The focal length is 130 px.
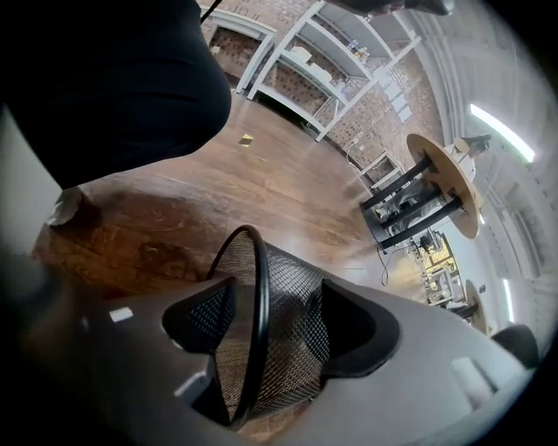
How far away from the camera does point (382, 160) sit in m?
2.00

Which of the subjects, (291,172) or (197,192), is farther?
(291,172)

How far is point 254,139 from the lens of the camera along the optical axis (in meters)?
0.61

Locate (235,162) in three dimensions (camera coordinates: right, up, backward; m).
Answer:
(-0.159, 0.203, -0.448)

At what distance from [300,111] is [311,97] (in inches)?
23.29

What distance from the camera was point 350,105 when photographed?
3.432 feet

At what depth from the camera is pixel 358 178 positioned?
1763 millimetres

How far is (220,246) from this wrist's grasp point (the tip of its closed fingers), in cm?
21.2

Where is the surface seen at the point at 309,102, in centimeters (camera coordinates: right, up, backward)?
(42.4, 160.2, -144.8)

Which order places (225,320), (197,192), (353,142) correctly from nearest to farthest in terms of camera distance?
1. (225,320)
2. (197,192)
3. (353,142)

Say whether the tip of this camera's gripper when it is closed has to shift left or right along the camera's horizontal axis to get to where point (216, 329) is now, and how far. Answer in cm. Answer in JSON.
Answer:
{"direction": "left", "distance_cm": 2.9}

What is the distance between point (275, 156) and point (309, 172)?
241mm

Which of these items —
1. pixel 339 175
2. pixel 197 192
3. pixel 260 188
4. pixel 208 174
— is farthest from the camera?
pixel 339 175

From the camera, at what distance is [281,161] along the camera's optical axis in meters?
0.64

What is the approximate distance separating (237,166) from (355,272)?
649 millimetres

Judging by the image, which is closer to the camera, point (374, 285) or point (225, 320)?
point (225, 320)

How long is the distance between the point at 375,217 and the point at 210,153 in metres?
1.46

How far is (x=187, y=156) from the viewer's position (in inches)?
13.48

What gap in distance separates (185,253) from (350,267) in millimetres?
585

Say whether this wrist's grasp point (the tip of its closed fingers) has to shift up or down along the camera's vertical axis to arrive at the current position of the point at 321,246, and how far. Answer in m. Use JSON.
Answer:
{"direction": "down", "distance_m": 0.053}

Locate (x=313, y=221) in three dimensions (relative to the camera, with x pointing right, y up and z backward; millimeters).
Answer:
(138, -16, -520)

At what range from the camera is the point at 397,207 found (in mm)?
1218

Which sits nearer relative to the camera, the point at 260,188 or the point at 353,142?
the point at 260,188

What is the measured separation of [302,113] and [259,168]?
120.6 cm

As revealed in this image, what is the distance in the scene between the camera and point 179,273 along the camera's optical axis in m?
0.20

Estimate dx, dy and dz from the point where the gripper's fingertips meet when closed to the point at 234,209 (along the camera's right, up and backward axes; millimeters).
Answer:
(-116, 76, -241)

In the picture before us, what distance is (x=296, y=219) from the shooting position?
47.1 cm
